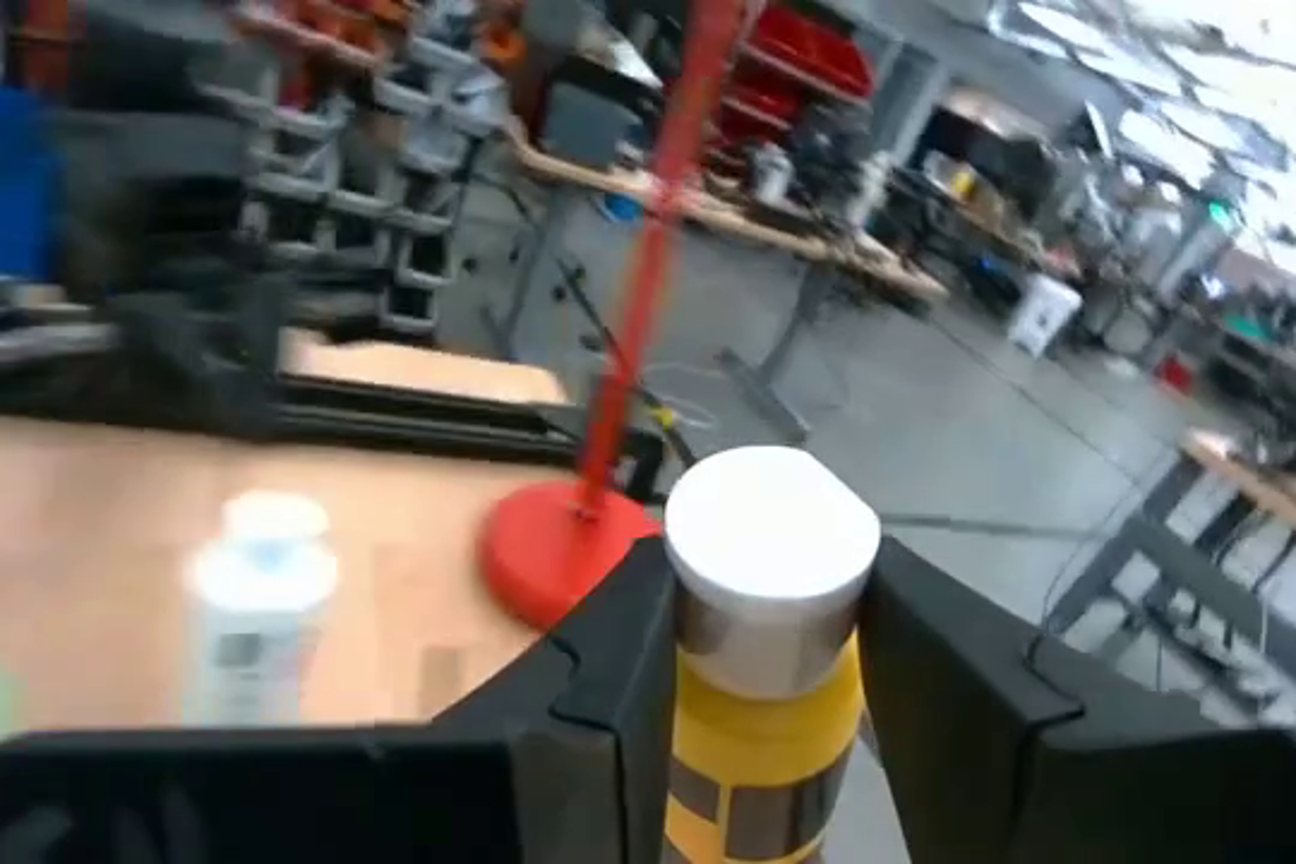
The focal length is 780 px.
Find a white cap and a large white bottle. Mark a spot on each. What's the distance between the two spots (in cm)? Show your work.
White cap: pixel (769, 524), depth ≈ 9.5 cm
Large white bottle: pixel (262, 577), depth ≈ 31.2 cm
Difference across the image ≈ 18.7 cm
Depth difference = 31.2 - 9.5 = 21.7 cm
Straight-line distance = √(difference across the image² + depth difference²) = √(18.7² + 21.7²) = 28.6 cm
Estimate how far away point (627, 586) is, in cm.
8.6
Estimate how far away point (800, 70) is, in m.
4.439
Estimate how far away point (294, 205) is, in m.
1.903
